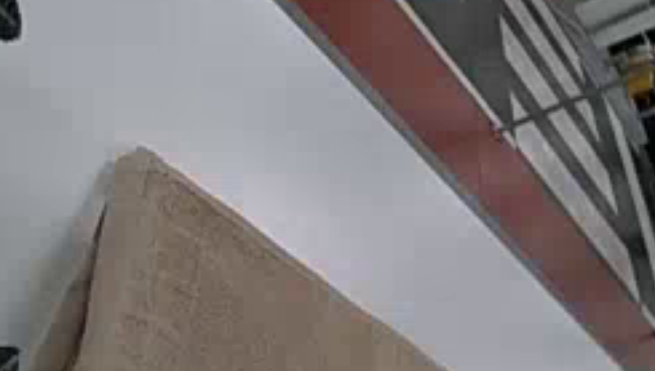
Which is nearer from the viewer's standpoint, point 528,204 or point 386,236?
point 386,236

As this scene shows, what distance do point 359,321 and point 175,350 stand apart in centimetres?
17.6

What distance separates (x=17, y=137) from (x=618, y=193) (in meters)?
6.413

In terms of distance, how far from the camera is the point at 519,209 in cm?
355.4

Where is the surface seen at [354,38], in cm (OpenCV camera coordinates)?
(11.0, -64.3, 257.4)

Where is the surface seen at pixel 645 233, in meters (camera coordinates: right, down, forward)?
(3.173, 0.488, 6.238)

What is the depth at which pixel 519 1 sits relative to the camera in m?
5.579

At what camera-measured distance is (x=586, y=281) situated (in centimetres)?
414.3

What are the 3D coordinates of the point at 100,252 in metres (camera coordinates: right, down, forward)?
(-0.113, 0.033, 0.276)

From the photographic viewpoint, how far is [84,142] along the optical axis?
0.293 meters

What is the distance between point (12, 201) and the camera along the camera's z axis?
0.250m

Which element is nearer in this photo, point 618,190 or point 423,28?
point 423,28

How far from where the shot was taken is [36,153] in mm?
268

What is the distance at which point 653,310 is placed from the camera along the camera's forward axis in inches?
209.48

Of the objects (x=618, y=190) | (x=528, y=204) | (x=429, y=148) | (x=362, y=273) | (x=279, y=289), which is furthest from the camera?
(x=618, y=190)

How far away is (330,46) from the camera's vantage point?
2380mm

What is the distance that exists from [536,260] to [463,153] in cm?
82.6

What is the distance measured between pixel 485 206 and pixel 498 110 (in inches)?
39.05

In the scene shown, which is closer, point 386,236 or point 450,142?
point 386,236

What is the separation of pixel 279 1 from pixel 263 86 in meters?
1.856

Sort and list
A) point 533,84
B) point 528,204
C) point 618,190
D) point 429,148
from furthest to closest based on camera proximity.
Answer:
1. point 618,190
2. point 533,84
3. point 528,204
4. point 429,148

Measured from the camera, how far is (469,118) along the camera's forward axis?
11.177 ft

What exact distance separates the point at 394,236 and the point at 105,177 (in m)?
0.290
